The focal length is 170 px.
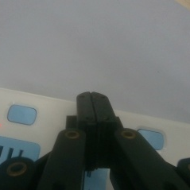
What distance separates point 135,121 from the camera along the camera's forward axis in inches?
4.63

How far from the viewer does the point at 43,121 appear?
0.107 meters

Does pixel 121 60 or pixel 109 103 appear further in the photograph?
pixel 121 60

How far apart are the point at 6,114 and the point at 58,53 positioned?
76 mm

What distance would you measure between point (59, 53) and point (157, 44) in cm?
9.7

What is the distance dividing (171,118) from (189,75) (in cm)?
4.7

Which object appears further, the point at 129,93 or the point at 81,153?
the point at 129,93

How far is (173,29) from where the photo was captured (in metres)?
0.187

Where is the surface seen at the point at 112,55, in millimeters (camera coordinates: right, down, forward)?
(16, -37, 166)

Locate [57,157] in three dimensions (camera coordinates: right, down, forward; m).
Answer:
(-0.013, 0.021, 0.058)

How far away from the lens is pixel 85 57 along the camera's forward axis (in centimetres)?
16.0

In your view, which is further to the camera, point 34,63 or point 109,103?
point 34,63

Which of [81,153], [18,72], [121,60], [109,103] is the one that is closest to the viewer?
[81,153]

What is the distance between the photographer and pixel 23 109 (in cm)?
10.7

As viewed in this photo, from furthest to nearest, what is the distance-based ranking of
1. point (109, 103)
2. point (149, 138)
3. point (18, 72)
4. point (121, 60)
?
1. point (121, 60)
2. point (18, 72)
3. point (149, 138)
4. point (109, 103)

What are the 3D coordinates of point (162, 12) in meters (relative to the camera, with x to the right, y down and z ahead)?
(0.071, -0.088, 0.193)

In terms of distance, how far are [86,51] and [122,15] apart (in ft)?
0.192

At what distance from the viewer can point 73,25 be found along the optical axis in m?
0.169

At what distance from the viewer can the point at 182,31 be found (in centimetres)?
18.9

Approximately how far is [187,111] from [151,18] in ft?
0.330

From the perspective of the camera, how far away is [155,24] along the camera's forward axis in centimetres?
18.6

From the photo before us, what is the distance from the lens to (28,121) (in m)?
0.105

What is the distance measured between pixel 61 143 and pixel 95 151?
21 mm
